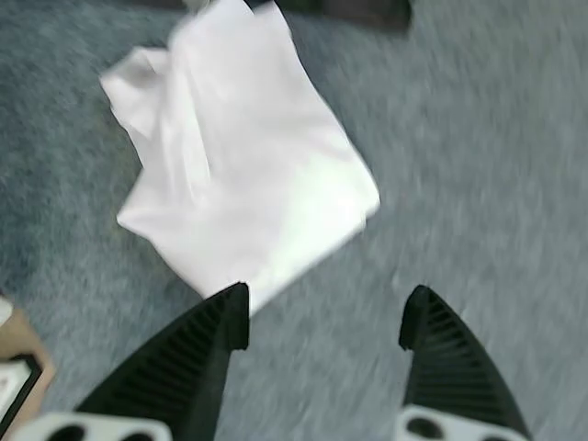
As for the point at (x=467, y=317) and the point at (x=416, y=412), the farther away is the point at (x=467, y=317).
The segment joining the point at (x=467, y=317) and the point at (x=524, y=127) has a length of 16 cm.
The point at (x=548, y=385) lies at roughly 30 cm from the camera.
